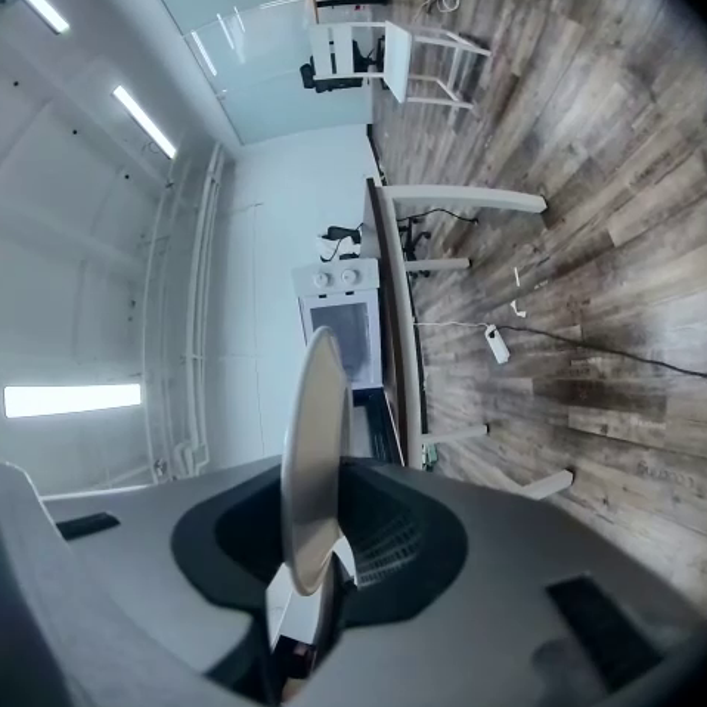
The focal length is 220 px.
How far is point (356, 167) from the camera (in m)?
2.957
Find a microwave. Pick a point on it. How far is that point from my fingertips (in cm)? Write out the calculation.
Where the fingertips would meet: at (308, 447), depth ≈ 10.7 cm
Microwave: at (337, 294), depth ≈ 64.2 cm
Forward = object depth − fingertip depth = 64.2 − 10.7 = 53.5 cm
Right of the fingertips ≈ 5.0 cm
Down from the fingertips ≈ -19.4 cm
Distance = √(forward² + right² + down²) = √(53.5² + 5.0² + (-19.4)²) = 57.1 cm
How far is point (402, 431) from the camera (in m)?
0.592
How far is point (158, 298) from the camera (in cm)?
258.3
